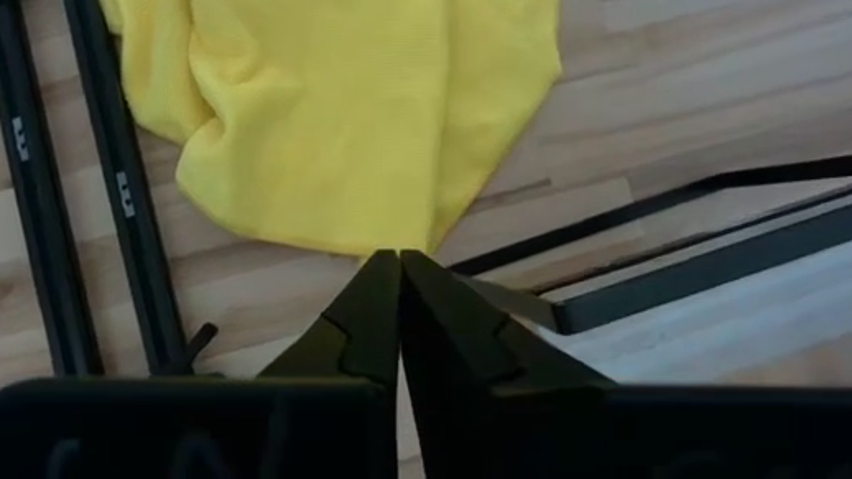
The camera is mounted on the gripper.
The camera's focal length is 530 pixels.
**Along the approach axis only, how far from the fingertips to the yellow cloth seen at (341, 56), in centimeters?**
26.0 cm

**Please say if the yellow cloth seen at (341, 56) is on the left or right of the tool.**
Left

